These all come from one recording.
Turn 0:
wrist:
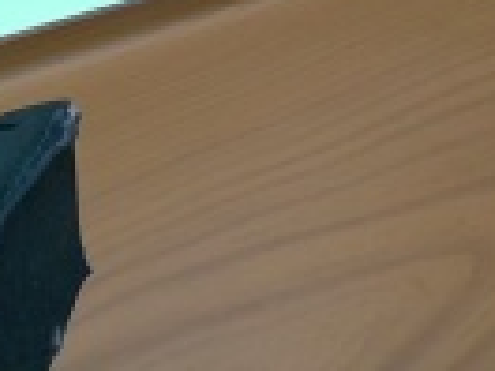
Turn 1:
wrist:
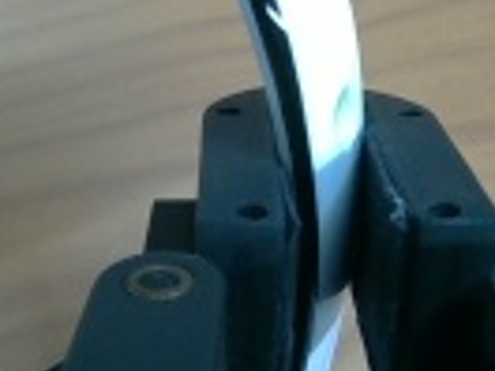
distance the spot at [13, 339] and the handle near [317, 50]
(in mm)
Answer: 69 millimeters
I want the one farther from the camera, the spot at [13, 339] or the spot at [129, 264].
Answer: The spot at [13, 339]
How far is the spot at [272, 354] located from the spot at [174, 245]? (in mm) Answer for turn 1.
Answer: 15 millimeters
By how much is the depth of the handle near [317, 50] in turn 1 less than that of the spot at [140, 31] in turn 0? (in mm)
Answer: 187 millimeters
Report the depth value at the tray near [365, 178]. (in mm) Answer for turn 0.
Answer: 232 millimeters
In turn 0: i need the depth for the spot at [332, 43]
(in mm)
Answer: 284 millimeters
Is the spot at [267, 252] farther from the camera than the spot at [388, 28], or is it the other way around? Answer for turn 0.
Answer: The spot at [388, 28]
